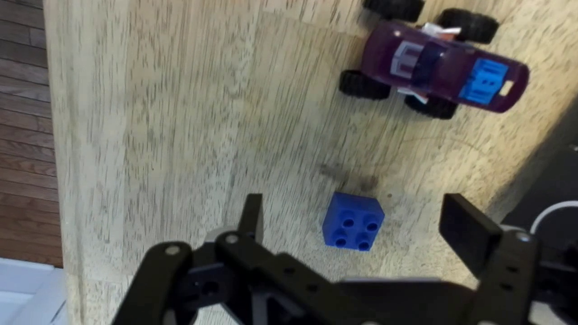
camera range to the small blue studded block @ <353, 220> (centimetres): 21
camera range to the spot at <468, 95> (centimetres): 15
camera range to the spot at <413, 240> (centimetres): 25
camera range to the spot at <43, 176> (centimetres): 125
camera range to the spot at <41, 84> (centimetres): 108
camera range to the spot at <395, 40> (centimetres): 14
